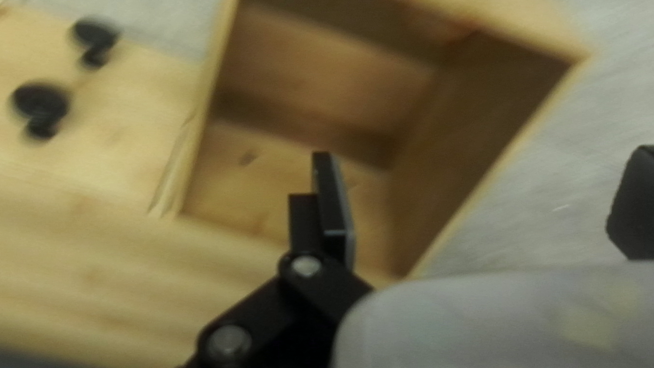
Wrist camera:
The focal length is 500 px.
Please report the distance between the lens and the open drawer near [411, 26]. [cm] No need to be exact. 36 cm.
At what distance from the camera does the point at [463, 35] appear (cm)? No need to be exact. 36 cm.
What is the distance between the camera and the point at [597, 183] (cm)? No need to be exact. 46 cm.
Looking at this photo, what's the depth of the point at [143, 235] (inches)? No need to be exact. 11 in.
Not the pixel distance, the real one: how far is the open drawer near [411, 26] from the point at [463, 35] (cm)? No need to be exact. 4 cm.
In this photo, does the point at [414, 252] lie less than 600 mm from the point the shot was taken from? Yep.
